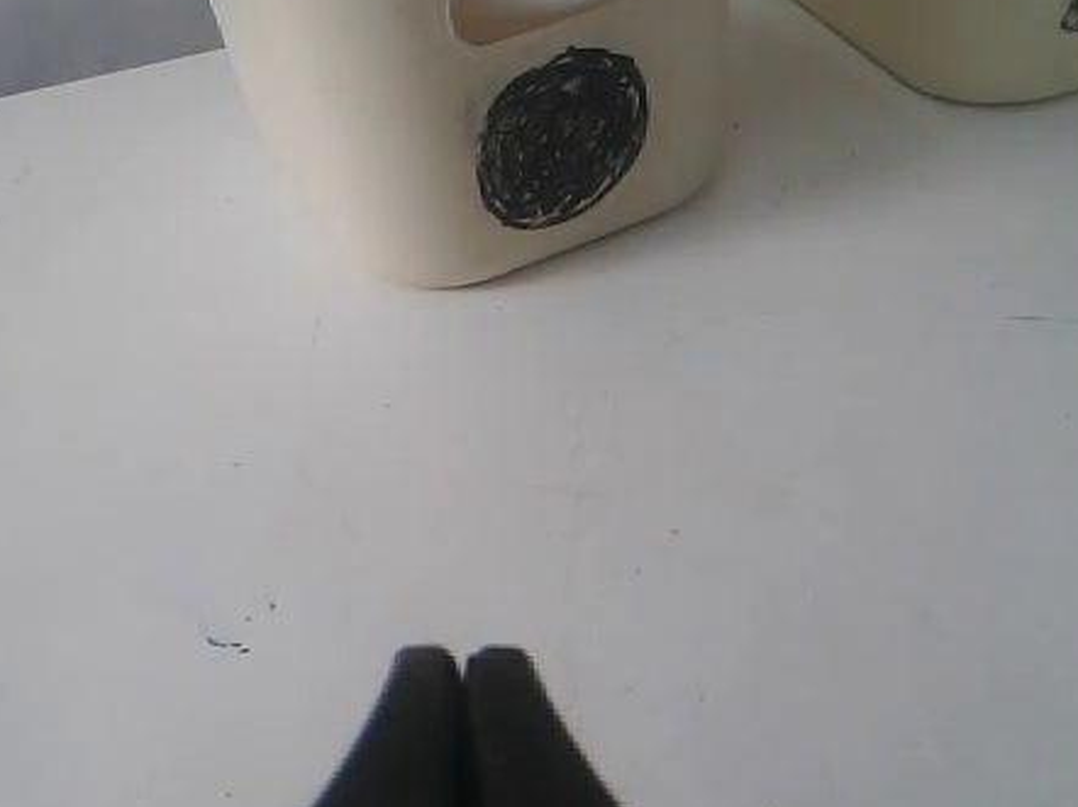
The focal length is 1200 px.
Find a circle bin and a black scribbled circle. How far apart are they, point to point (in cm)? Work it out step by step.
Circle bin: at (467, 149), depth ≈ 42.0 cm
Black scribbled circle: at (564, 127), depth ≈ 42.9 cm
Difference in the image plane ≈ 3.6 cm
Depth difference = 42.9 − 42.0 = 0.9 cm
Straight-line distance = √(difference in the image plane² + depth difference²) = √(3.6² + 0.9²) = 3.7 cm
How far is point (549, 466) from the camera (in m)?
0.380
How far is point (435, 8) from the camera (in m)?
0.379
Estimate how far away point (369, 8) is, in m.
0.376
